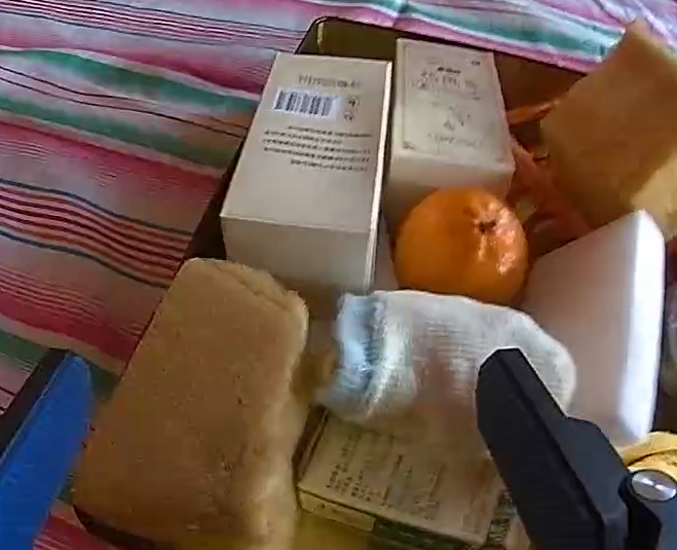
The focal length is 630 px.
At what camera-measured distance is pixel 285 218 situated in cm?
19.7

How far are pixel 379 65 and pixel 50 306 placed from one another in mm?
172

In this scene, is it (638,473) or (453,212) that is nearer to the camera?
(638,473)

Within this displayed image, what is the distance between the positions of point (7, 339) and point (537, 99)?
0.285 m

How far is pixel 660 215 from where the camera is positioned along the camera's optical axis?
233 mm

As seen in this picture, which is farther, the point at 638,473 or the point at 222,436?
the point at 222,436

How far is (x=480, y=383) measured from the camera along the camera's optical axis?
4.62 inches

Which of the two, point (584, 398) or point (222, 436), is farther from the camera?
point (584, 398)

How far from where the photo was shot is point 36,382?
9.5 centimetres

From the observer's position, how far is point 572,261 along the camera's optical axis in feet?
0.754

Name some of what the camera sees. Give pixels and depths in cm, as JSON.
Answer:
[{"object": "white sock", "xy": [437, 361], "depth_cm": 17.5}, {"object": "white foam block", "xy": [601, 309], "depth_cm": 20.4}, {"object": "gold tin", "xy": [349, 37], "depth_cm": 31.5}]

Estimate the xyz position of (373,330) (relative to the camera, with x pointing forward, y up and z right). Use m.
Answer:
(0.179, -0.016, 0.010)

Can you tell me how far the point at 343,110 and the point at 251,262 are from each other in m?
0.069

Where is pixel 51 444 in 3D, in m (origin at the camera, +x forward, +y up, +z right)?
(0.091, -0.028, -0.045)

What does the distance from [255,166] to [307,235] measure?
0.034 metres

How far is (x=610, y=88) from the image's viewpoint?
246mm

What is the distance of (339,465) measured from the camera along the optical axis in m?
0.190

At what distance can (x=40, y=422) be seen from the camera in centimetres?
8.8
